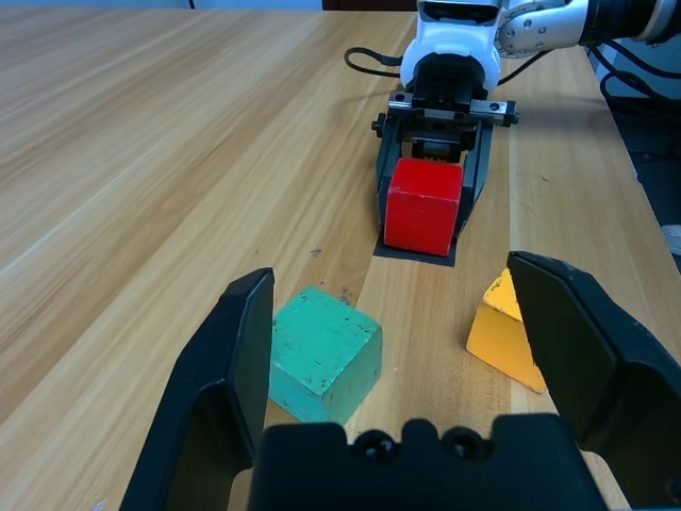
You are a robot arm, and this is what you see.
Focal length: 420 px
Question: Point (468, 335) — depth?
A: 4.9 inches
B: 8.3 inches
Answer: B: 8.3 inches

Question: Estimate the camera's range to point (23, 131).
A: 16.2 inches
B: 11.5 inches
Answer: A: 16.2 inches

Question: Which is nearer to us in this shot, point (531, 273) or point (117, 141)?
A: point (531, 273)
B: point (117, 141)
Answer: A: point (531, 273)

